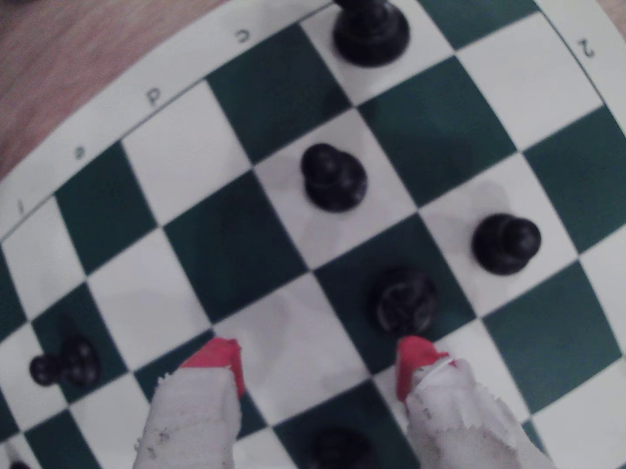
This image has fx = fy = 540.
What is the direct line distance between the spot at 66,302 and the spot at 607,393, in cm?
19.1
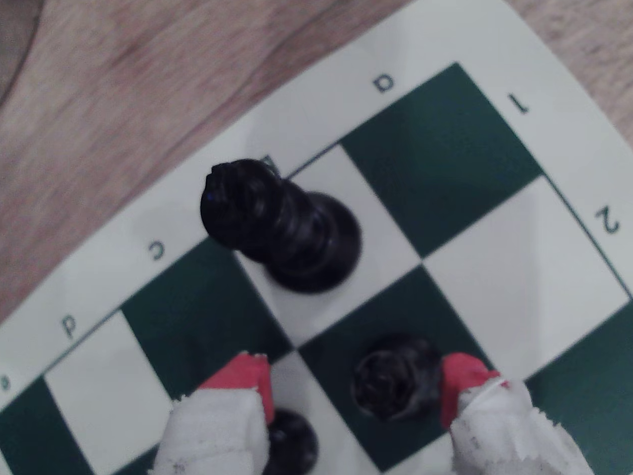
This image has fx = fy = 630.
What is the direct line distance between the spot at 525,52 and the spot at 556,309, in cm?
6.7
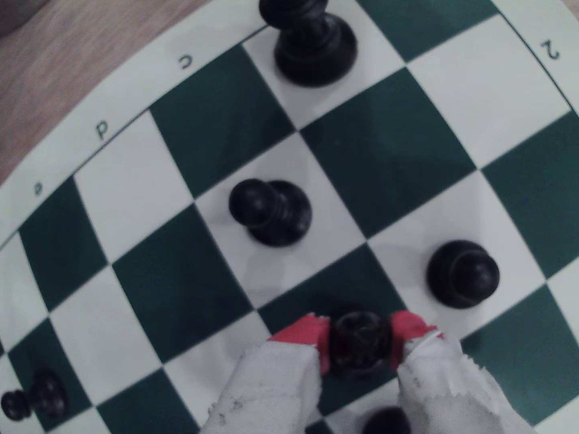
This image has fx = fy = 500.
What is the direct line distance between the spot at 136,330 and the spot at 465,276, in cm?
10.2
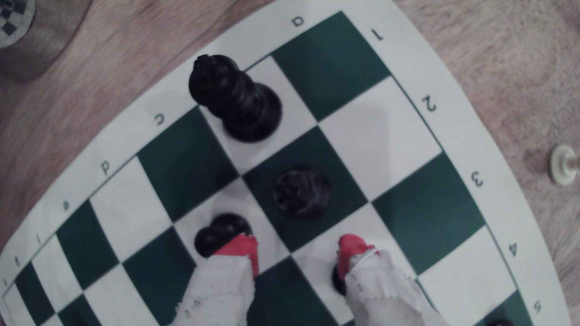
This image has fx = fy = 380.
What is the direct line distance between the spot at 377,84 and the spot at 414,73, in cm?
1.7
